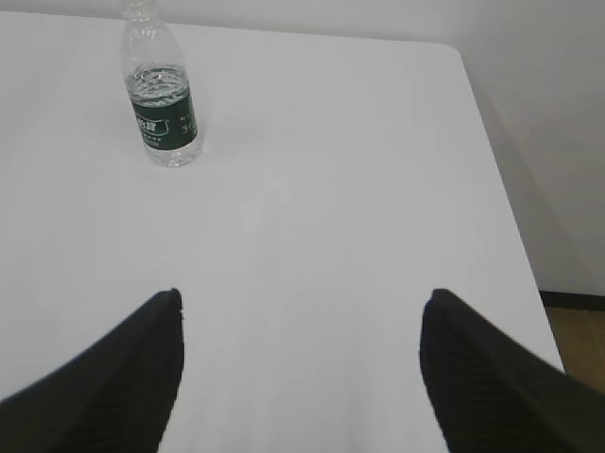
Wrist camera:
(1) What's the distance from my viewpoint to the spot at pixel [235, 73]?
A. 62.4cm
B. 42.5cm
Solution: A
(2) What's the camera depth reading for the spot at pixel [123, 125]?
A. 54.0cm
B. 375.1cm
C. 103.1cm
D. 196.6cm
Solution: A
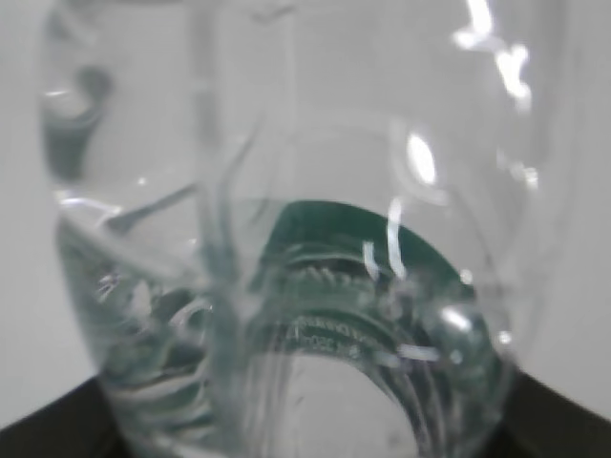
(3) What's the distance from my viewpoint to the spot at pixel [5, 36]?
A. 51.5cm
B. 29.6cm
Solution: B
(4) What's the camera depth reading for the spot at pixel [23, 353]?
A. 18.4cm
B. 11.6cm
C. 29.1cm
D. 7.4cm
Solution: C
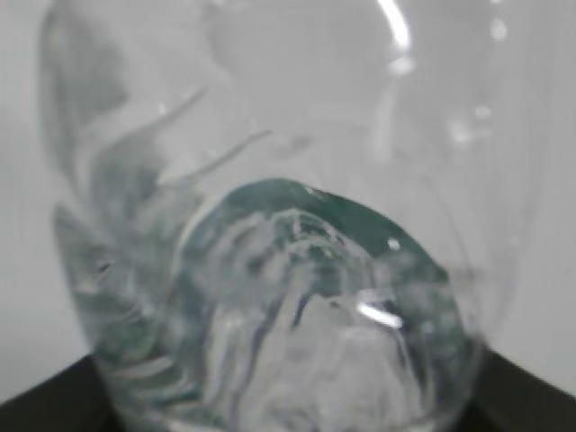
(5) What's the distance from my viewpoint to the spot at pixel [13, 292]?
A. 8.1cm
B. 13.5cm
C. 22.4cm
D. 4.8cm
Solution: C
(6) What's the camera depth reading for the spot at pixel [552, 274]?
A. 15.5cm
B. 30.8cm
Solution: B
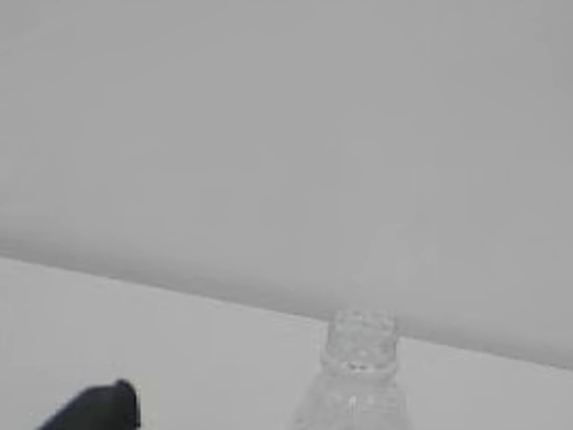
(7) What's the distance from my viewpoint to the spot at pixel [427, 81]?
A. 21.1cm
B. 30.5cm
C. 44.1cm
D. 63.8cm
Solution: D
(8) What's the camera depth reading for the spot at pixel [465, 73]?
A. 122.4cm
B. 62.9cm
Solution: B
